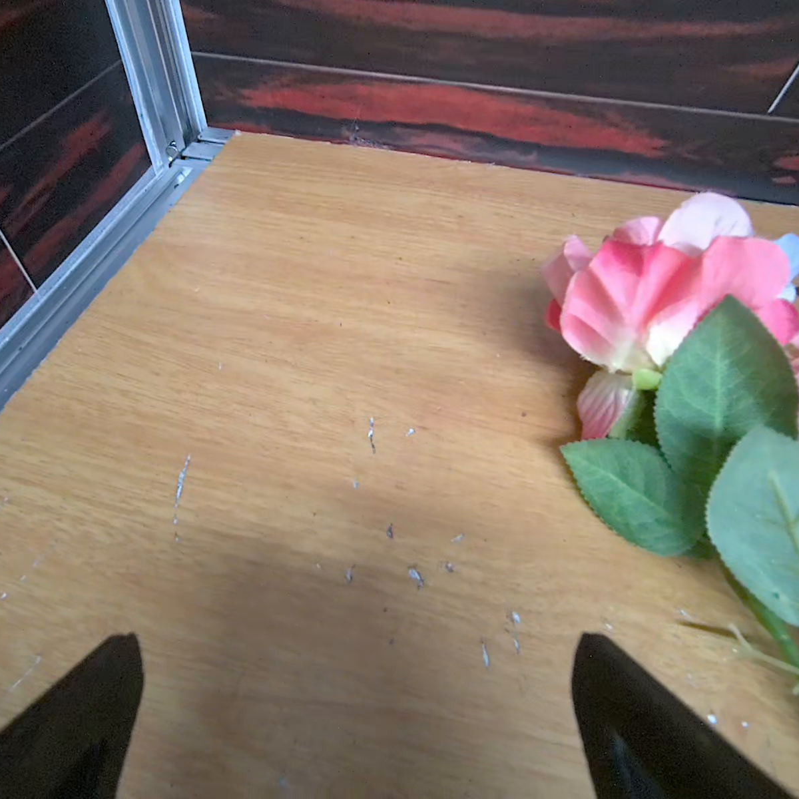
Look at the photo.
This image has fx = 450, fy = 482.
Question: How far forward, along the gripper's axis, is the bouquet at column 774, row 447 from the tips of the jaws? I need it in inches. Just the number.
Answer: 2.2

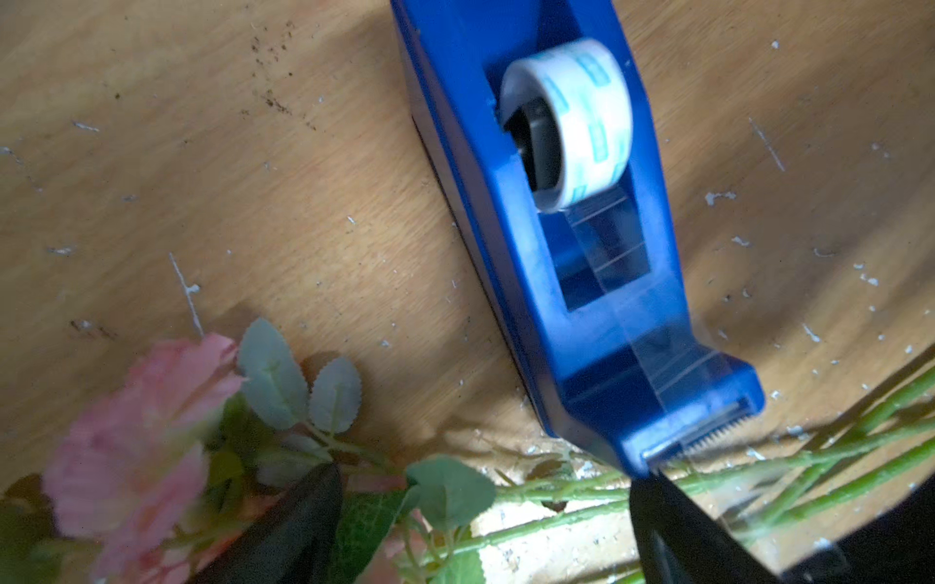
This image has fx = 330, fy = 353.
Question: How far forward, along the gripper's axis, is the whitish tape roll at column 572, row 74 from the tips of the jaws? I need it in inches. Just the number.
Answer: 1.1

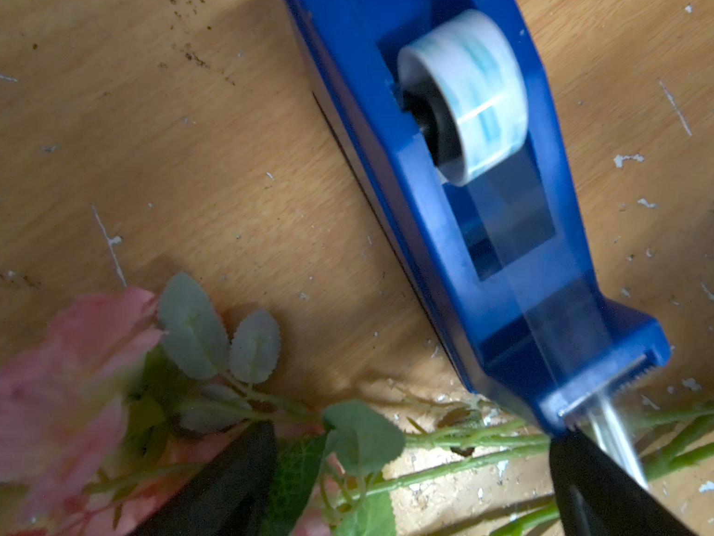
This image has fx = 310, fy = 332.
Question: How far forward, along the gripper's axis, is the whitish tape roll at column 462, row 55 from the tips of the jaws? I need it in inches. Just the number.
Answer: 0.9

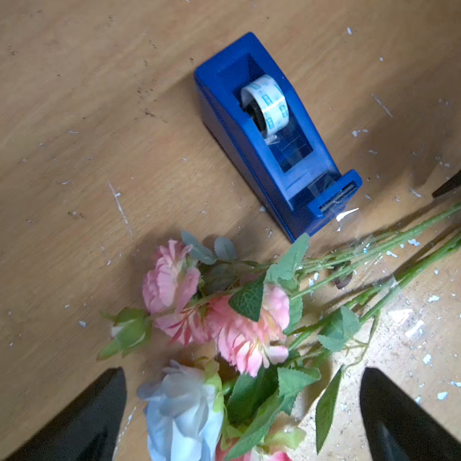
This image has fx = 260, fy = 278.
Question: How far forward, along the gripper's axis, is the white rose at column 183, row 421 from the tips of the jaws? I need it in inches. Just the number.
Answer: 1.3

